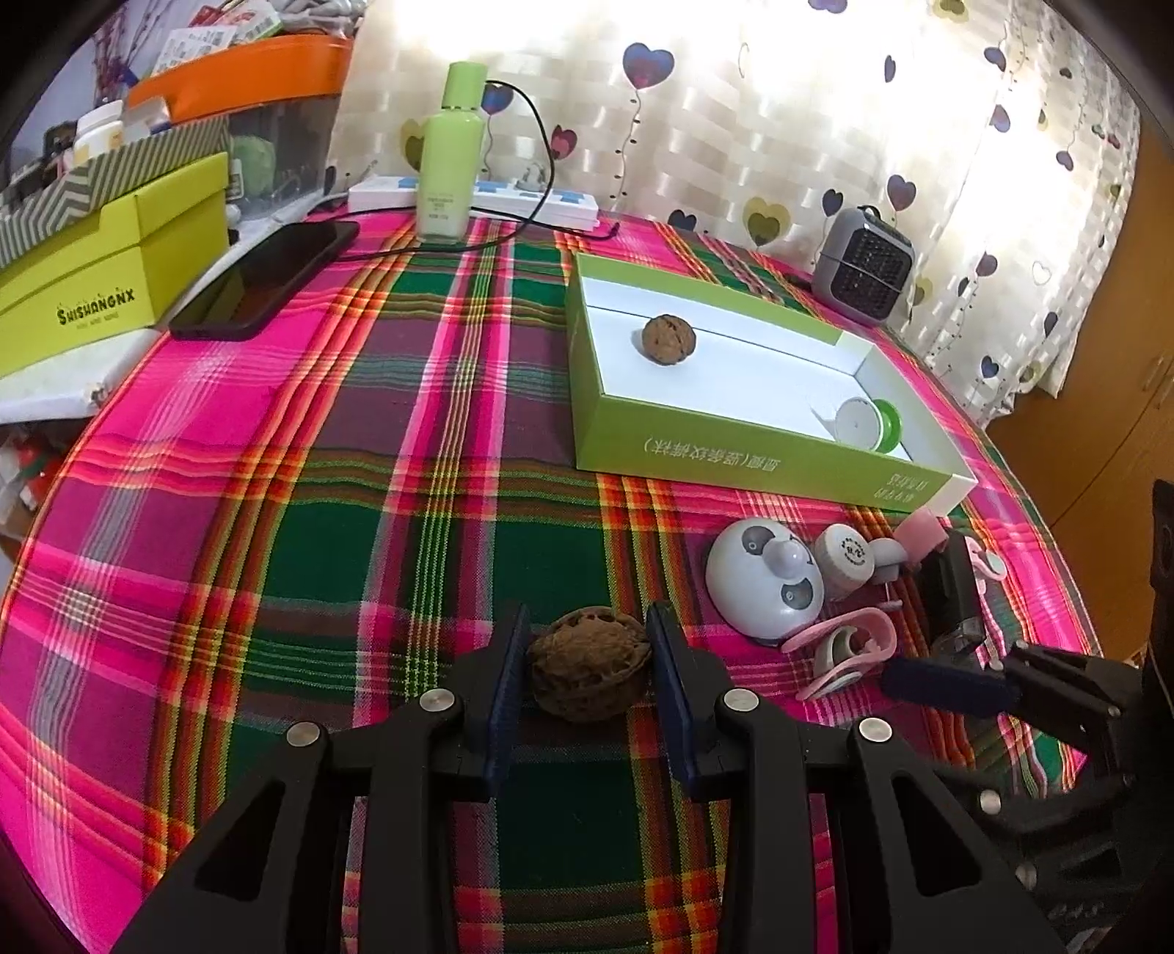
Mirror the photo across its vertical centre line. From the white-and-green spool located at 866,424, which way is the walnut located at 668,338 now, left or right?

right

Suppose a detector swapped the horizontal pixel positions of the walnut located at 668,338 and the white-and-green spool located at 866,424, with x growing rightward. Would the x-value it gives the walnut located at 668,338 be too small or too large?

too large

